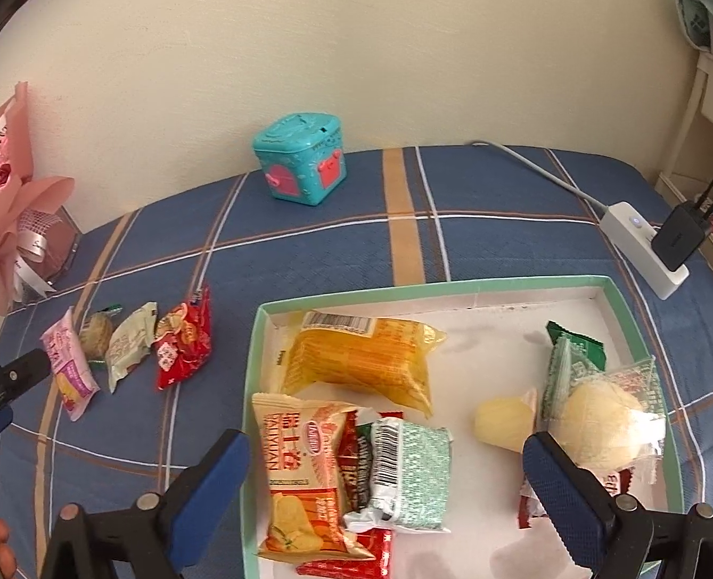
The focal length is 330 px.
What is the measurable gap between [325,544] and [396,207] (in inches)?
11.56

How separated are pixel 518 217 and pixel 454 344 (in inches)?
6.49

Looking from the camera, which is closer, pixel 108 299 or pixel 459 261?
pixel 459 261

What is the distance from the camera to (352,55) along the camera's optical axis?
317 mm

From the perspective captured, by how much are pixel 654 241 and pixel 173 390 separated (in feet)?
1.545

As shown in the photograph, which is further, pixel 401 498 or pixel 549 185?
pixel 549 185

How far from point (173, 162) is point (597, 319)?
0.548 m

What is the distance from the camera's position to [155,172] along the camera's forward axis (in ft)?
1.336

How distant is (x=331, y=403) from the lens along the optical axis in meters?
0.182

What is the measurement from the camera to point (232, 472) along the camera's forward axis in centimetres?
8.5

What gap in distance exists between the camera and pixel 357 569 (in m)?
0.135

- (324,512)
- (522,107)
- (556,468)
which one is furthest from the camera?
(522,107)

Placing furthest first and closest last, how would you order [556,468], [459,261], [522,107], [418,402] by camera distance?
[522,107] → [459,261] → [418,402] → [556,468]

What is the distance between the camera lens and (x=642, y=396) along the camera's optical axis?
0.379ft

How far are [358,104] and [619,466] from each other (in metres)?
0.436

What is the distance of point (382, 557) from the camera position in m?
0.140

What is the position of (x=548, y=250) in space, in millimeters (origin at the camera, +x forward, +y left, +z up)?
(272, -180, 42)

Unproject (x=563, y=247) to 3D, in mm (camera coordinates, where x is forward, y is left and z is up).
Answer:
(273, -200, 48)

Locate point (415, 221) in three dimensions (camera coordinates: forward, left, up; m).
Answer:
(0.308, -0.056, 0.066)

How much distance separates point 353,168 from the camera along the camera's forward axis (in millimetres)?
390

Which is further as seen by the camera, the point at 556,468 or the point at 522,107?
the point at 522,107

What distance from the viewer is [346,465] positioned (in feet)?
0.526
